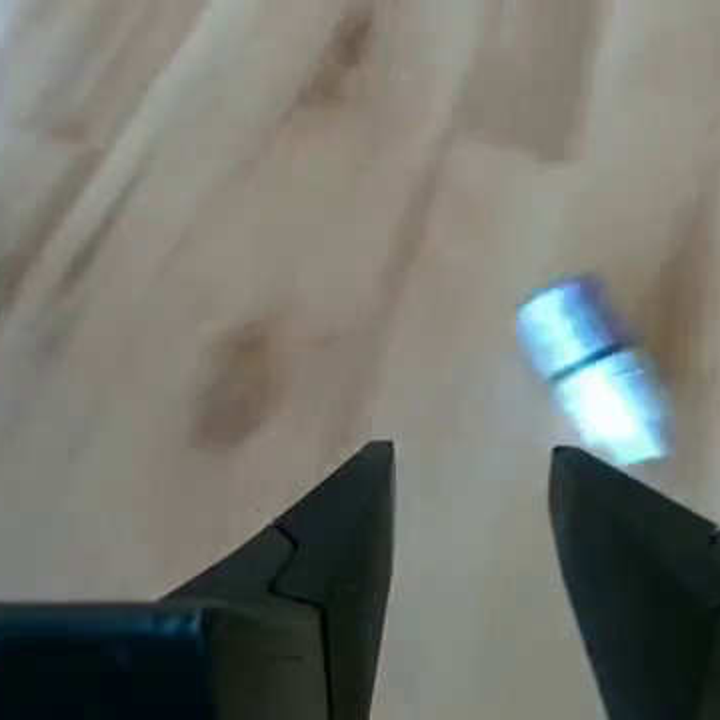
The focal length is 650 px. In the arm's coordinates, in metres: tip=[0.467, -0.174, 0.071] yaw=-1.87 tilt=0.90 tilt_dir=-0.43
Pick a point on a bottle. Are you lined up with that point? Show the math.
Bottle: pixel (593, 381)
Spot straight below the gripper: (433, 557)
Gap right in the image: about 0.037 m
Gap up in the image: about 0.040 m
Image right, in the arm's axes = (cos(yaw), sin(yaw)) = (cos(-1.87), sin(-1.87)) = (-0.295, -0.956)
Image up, in the arm's axes = (-sin(yaw), cos(yaw)) = (0.956, -0.295)
Move = gap right * image right + gap up * image up = 0.037 * (-0.295, -0.956) + 0.040 * (0.956, -0.295) = (0.027, -0.047) m
New position = tip + move = (0.467, -0.174) + (0.027, -0.047) = (0.494, -0.221) m
Distance to move = sqrt(0.027^2 + (-0.047)^2) = 0.054 m
Lined up (within 0.02 m)? 0.054 >= 0.02, so no
